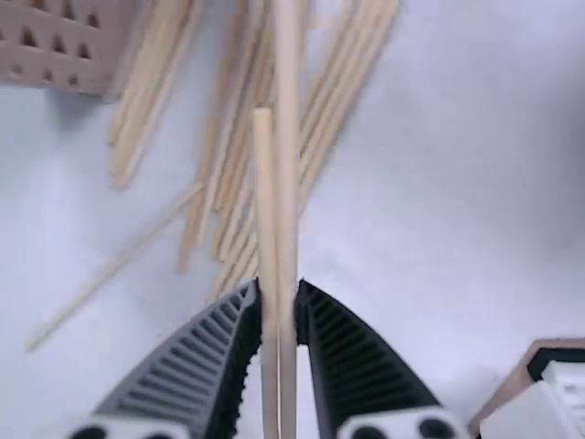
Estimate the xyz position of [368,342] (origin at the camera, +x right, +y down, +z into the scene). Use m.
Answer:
(0.021, 0.032, 0.103)

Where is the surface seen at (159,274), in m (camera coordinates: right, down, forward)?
(-0.075, 0.037, 0.253)

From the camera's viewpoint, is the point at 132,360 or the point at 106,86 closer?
the point at 106,86

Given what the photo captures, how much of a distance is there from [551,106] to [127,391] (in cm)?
20.2

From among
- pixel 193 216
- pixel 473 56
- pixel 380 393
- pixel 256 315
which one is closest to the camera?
pixel 380 393

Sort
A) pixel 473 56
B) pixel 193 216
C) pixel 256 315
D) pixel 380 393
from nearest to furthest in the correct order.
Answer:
pixel 380 393 < pixel 256 315 < pixel 473 56 < pixel 193 216

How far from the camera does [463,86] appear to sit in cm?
19.1

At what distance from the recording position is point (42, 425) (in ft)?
1.04

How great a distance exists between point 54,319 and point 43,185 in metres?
0.10

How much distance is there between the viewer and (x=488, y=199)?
20.3 centimetres

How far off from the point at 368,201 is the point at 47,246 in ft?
0.67

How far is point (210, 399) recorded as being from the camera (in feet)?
0.28

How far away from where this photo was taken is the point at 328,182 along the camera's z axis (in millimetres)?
215

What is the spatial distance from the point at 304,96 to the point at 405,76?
4.8 centimetres

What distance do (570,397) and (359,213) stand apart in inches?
4.87

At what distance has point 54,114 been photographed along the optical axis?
0.781 feet

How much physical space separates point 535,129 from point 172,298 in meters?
0.21

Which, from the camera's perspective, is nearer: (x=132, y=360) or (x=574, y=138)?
(x=574, y=138)

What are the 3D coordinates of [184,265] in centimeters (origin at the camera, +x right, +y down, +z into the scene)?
(-5.9, 3.0, 24.7)

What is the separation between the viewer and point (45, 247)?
268 millimetres

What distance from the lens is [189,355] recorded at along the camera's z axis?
0.10 meters

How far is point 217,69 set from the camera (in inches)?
8.21

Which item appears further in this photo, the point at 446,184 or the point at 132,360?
the point at 132,360
